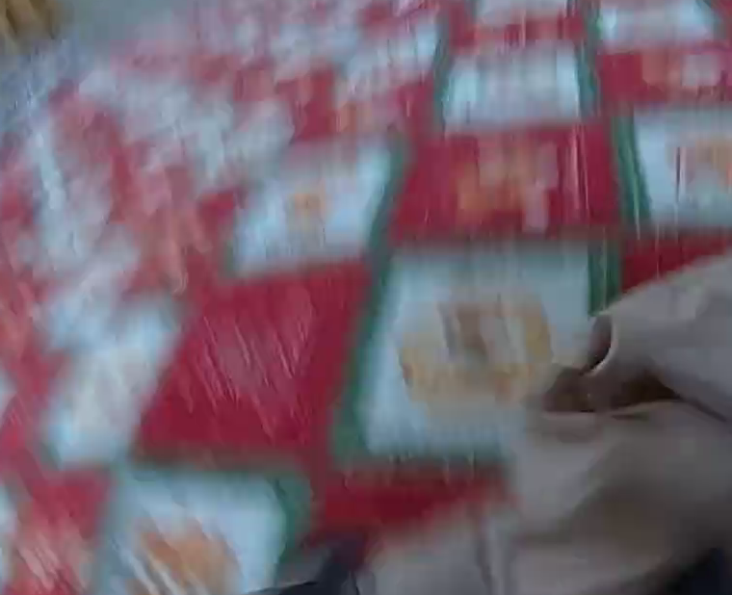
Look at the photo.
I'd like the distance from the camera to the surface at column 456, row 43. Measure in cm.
40.8 centimetres, roughly.
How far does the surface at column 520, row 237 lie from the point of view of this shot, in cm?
Maybe 23.0 centimetres.
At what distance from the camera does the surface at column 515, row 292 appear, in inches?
Maybe 8.3 inches.
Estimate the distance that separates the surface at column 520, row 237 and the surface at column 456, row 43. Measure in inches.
Roughly 9.5 inches.
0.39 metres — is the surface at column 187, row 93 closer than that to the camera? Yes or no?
No
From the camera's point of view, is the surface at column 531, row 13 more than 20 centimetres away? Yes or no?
Yes
